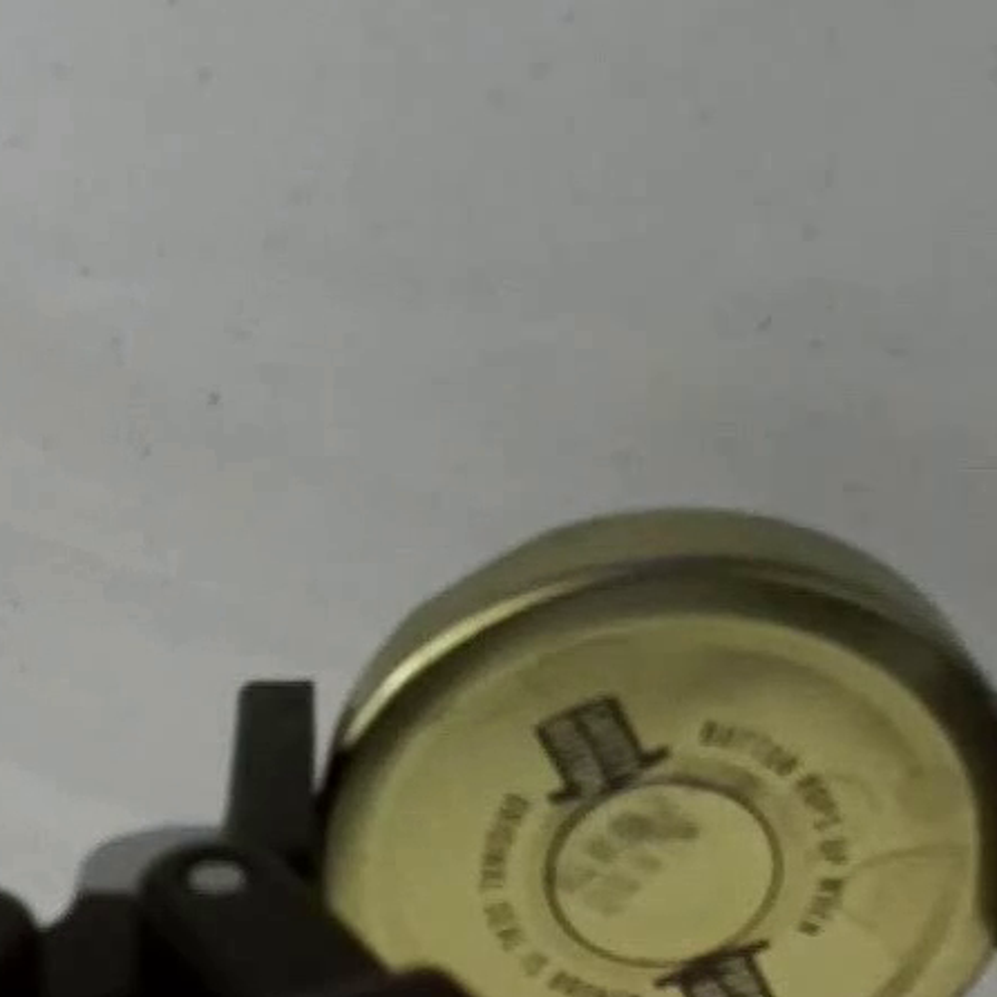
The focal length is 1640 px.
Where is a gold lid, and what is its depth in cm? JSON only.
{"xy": [673, 767], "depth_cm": 14.3}
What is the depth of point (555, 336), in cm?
19.9
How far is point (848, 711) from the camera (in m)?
0.14
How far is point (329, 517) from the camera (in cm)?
21.5
